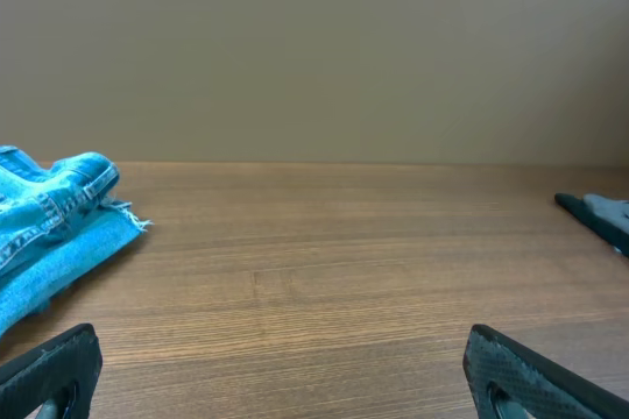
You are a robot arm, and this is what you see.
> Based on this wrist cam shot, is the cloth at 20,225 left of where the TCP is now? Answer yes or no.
yes
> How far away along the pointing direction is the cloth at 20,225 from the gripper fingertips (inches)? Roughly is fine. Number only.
8
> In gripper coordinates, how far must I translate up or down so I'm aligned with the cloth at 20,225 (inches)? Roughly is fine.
3 down
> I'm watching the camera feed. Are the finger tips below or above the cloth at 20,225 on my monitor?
below
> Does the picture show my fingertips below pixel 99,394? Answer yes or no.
no
